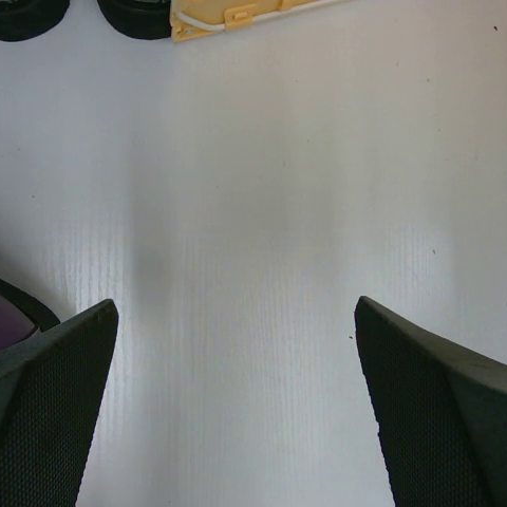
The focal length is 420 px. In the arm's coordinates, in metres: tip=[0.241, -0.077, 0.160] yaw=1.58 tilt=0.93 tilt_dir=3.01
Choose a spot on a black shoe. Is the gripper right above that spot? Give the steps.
Black shoe: pixel (10, 20)
Where the gripper would land: (195, 288)
Offset right in the picture ≈ -0.117 m
Offset up in the picture ≈ 0.167 m
Picture right, in the arm's axes = (cos(yaw), sin(yaw)) = (cos(1.58), sin(1.58)) = (-0.009, 1.000)
Picture up, in the arm's axes = (-sin(yaw), cos(yaw)) = (-1.000, -0.009)
Move = offset right × picture right + offset up × picture up = -0.117 × (-0.009, 1.000) + 0.167 × (-1.000, -0.009) = (-0.166, -0.119) m
Target = tip + move = (0.241, -0.077) + (-0.166, -0.119) = (0.075, -0.196) m
Distance to move = √((-0.166)² + (-0.119)²) = 0.204 m
Lined up (within 0.02 m)? 0.204 ≥ 0.02, so no
